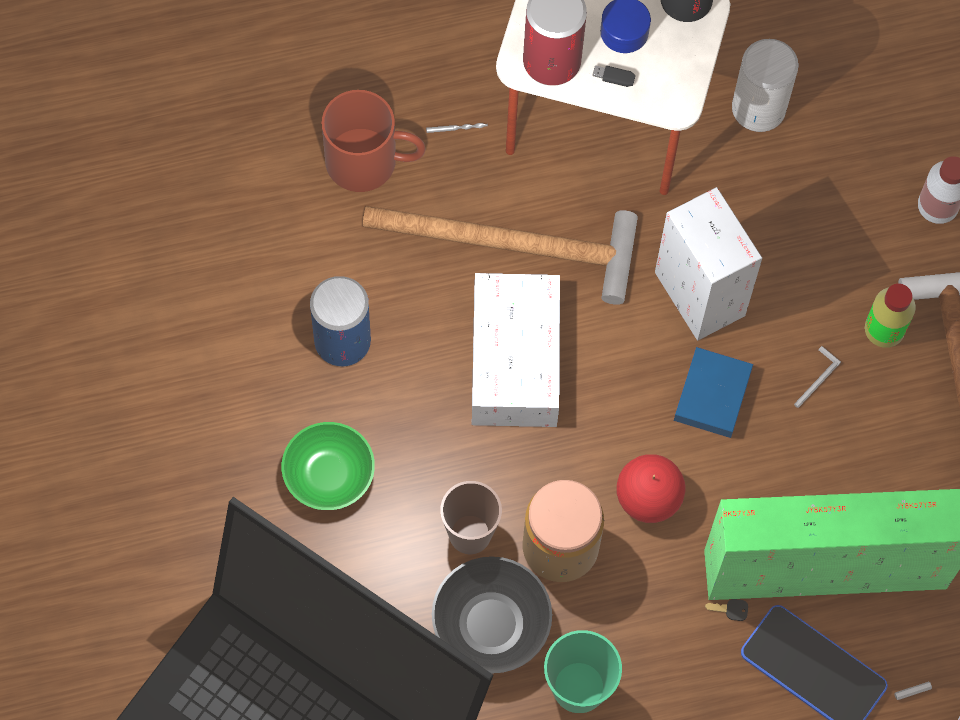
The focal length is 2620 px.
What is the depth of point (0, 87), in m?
3.18
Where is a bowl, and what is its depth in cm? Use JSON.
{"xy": [328, 466], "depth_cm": 300.5}
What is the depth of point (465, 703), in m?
2.77
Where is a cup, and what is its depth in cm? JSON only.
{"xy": [470, 515], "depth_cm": 298.6}
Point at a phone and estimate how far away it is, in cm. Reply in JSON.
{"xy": [813, 667], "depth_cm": 292.6}
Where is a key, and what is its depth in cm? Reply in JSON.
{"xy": [731, 609], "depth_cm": 295.3}
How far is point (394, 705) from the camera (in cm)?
286.8
